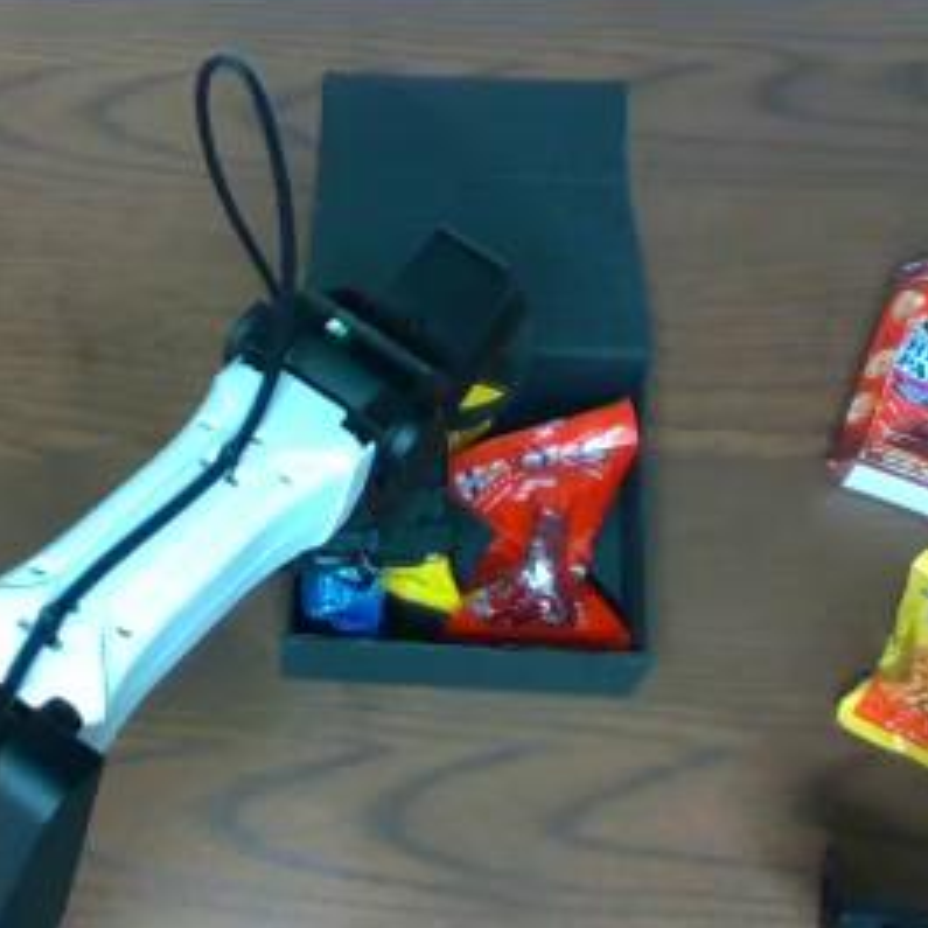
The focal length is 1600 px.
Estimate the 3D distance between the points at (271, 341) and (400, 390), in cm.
5.2
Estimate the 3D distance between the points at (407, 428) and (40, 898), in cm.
22.7
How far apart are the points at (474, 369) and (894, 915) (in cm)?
29.8
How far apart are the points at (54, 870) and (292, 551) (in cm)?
15.9
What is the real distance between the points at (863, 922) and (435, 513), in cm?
26.8
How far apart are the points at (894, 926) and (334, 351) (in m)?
0.35
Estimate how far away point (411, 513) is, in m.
0.78
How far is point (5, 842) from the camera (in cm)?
45.6
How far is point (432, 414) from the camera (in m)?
0.61
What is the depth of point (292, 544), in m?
0.58
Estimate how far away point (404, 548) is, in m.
0.78
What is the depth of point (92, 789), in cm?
46.9
